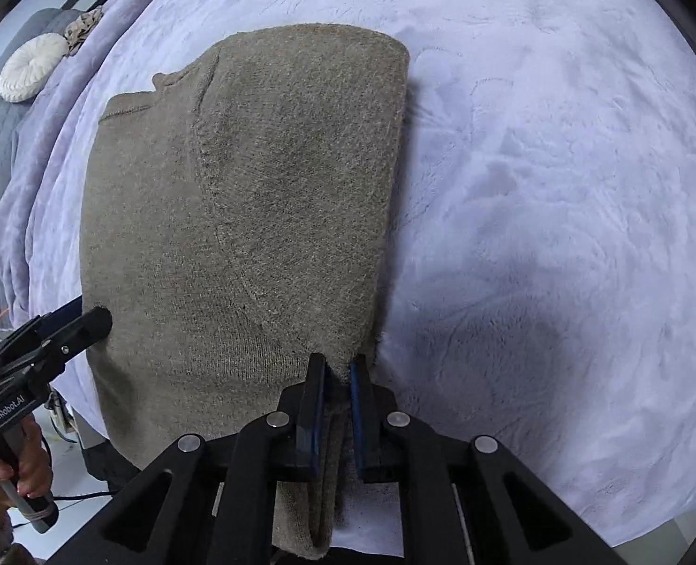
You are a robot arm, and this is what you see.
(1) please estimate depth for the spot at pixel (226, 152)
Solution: 11.7 centimetres.
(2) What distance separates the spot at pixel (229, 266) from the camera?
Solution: 12.0 centimetres.
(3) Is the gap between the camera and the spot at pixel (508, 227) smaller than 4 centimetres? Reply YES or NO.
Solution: NO.
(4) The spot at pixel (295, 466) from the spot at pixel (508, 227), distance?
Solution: 9.8 centimetres.
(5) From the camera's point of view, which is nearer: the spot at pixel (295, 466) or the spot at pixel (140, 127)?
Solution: The spot at pixel (295, 466).
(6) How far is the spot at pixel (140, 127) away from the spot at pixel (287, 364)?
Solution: 18.8 centimetres.
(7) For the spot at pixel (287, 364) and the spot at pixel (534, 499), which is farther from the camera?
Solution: The spot at pixel (287, 364).
